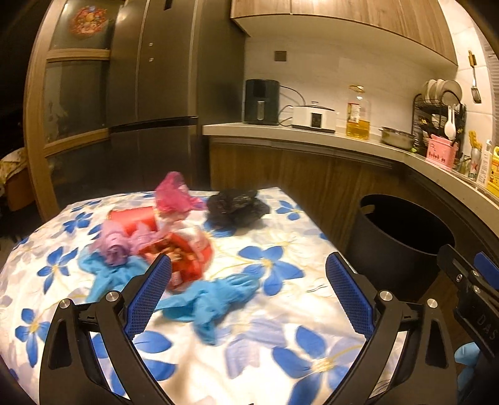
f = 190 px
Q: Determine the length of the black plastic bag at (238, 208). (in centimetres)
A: 11.5 centimetres
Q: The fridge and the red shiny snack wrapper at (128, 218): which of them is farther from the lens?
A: the fridge
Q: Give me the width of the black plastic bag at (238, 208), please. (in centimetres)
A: 6.6 centimetres
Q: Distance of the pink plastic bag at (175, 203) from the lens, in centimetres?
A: 35.9 centimetres
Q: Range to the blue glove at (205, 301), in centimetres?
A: 17.4 centimetres
